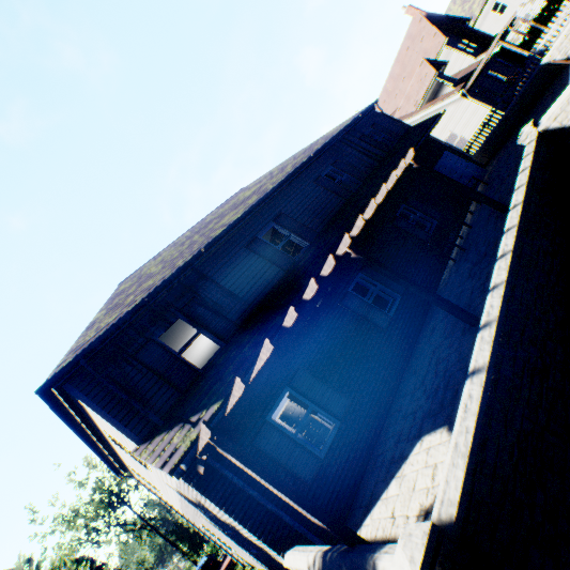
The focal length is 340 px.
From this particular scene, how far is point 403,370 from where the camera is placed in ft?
32.0

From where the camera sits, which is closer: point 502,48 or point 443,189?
point 443,189

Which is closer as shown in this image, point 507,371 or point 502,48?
point 507,371

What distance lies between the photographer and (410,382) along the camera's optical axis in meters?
8.73

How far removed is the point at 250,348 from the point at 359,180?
10.3 m

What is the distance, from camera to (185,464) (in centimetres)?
573

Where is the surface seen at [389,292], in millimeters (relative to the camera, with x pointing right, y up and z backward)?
(3444, -278, -11603)

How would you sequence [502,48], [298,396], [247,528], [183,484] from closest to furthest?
[247,528] < [183,484] < [298,396] < [502,48]

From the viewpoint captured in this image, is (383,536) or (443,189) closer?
(383,536)

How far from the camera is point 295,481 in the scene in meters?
7.27

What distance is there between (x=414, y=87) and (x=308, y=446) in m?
28.5

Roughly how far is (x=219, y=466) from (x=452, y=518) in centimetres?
535

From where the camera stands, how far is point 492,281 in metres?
5.14

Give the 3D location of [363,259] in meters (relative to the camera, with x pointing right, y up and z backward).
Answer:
(1.64, 0.53, -7.46)

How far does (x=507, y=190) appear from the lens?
37.7ft

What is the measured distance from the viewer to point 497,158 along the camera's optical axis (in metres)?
16.9

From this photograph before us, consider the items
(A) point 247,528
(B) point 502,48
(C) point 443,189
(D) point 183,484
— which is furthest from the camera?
(B) point 502,48

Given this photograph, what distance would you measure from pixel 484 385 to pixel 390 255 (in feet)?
30.8

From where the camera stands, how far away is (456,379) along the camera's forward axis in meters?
6.42

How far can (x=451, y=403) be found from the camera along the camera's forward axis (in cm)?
597

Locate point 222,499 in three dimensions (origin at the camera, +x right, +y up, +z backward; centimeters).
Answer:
(-129, -443, -672)

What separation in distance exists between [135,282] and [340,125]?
1390 cm

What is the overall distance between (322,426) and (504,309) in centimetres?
1152
